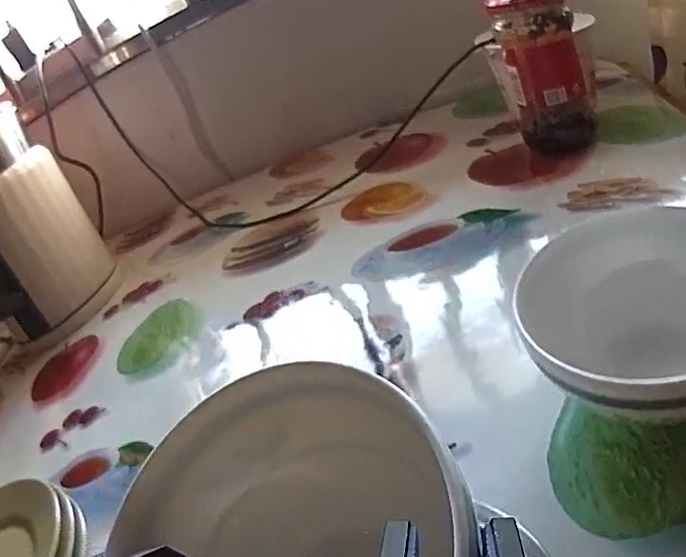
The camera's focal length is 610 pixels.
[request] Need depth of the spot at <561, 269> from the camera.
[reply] roughly 25.3 cm
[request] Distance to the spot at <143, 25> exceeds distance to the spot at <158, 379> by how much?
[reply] roughly 24.2 cm
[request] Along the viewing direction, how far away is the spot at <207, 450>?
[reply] roughly 17.1 cm
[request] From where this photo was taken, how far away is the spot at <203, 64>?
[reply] roughly 68.0 cm
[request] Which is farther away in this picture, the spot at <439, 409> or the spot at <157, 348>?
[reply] the spot at <157, 348>
